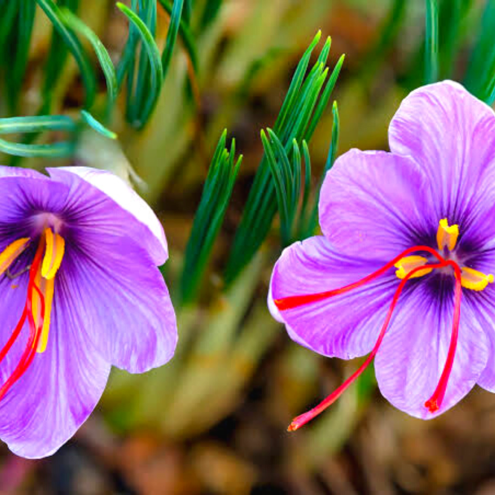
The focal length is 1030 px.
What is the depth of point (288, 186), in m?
0.144
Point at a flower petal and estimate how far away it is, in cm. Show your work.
Position in the image: (122, 302)
Edges: (85, 235), (157, 365)
Size in the image = √((157 − 85)² + (365 − 235)²) = 149 px
Actual size ≈ 2.1 cm
Depth = focal length × actual size / size in the image = 1030 × 2.1 / 149 = 14.5 cm
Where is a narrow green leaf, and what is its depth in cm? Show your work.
Position in the image: (209, 217)
Edges: (184, 303), (225, 130)
Size in the image = √((225 − 184)² + (303 − 130)²) = 178 px
Actual size ≈ 2.6 cm
Depth = focal length × actual size / size in the image = 1030 × 2.6 / 178 = 15.0 cm
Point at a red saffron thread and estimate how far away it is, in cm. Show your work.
Position in the image: (380, 337)
Edges: (288, 430), (459, 282)
Size in the image = √((459 − 288)² + (430 − 282)²) = 226 px
Actual size ≈ 3.0 cm
Depth = focal length × actual size / size in the image = 1030 × 3.0 / 226 = 13.7 cm
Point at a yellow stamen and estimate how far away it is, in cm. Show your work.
Position in the image: (48, 305)
Edges: (40, 270), (42, 352)
Size in the image = √((42 − 40)² + (352 − 270)²) = 82 px
Actual size ≈ 1.1 cm
Depth = focal length × actual size / size in the image = 1030 × 1.1 / 82 = 13.8 cm
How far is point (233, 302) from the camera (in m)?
0.181
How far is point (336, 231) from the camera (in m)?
0.138
